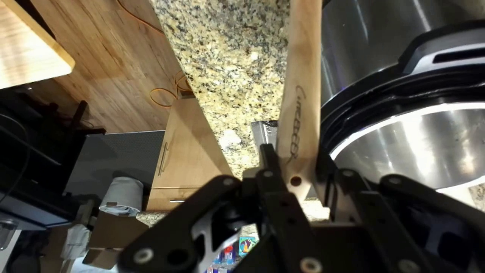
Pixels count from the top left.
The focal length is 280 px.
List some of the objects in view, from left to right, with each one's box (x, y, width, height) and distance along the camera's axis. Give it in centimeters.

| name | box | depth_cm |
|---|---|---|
| light wooden table | [0, 0, 75, 89] | 43.3 |
| cardboard box | [39, 200, 55, 73] | 355.6 |
| white plastic bag | [61, 224, 29, 36] | 362.6 |
| dark gray mat | [66, 131, 98, 68] | 268.9 |
| cardboard box | [83, 211, 66, 58] | 333.9 |
| white bucket | [99, 177, 44, 40] | 304.9 |
| wooden cabinet | [147, 99, 85, 111] | 153.1 |

